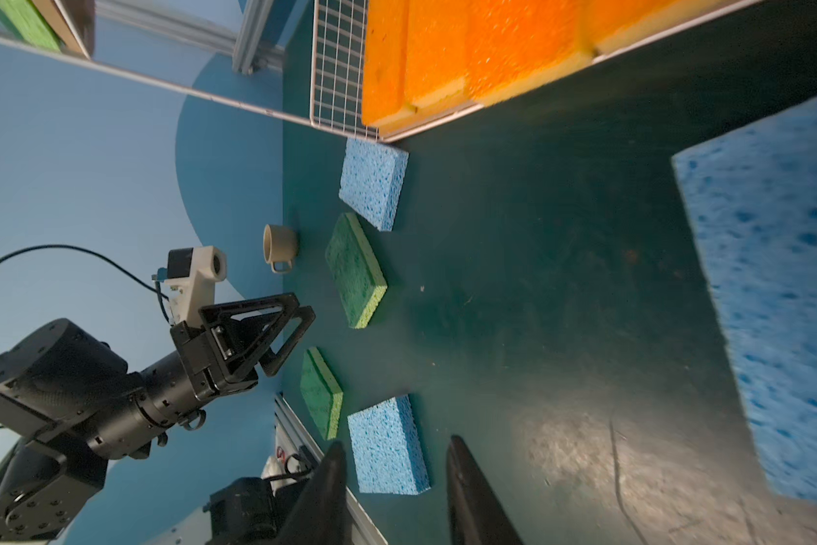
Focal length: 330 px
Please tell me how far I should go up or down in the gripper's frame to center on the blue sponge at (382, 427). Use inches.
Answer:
The gripper should go 7.3 in down.
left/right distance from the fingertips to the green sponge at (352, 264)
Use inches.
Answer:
It's 1.7 in to the left.
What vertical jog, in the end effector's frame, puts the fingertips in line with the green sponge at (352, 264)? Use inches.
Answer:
You'd move 3.0 in down.
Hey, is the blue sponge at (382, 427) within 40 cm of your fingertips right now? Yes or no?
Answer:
Yes
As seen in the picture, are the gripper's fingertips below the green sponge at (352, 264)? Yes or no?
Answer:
Yes.
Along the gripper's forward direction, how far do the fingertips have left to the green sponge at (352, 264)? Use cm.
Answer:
Approximately 29.6 cm.
